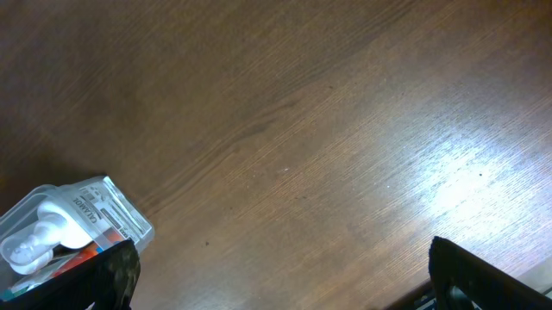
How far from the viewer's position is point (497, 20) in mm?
328

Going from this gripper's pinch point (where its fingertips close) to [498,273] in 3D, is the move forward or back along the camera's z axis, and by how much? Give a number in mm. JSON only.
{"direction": "back", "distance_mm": 28}

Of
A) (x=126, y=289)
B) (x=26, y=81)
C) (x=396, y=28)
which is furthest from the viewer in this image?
(x=26, y=81)

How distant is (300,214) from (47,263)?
0.946 feet

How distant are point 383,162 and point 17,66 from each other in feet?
1.61

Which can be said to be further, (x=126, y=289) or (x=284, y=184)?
(x=284, y=184)

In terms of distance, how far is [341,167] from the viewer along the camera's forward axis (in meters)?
0.37

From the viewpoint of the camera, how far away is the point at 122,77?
35.6 cm

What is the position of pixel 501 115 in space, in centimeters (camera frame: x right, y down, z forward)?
(28.6, -4.8, 34.8)

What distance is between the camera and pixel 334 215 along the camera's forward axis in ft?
1.25

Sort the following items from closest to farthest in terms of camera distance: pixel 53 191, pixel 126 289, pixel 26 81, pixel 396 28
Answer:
pixel 126 289 < pixel 53 191 < pixel 396 28 < pixel 26 81

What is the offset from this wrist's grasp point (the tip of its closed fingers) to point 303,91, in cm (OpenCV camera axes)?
(3.7, -11.3, 25.6)

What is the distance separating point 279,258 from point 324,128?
0.634 feet

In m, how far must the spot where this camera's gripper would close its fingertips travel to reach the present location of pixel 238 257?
0.33

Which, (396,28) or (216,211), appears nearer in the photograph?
(396,28)

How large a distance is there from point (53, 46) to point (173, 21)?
161 mm

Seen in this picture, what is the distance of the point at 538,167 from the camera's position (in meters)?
0.36

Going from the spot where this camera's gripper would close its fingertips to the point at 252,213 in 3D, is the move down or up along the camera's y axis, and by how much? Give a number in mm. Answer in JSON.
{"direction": "down", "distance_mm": 46}

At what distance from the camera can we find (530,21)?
32.7 centimetres

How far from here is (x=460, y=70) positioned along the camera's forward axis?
339 mm

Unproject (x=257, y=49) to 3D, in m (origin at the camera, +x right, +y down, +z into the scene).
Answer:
(-0.020, -0.129, 0.344)

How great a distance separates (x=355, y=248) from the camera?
0.39 meters

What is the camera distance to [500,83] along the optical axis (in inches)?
13.40

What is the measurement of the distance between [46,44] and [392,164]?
1.541 feet

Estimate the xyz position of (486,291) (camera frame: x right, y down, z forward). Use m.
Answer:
(0.052, 0.033, 0.067)

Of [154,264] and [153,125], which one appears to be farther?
[154,264]
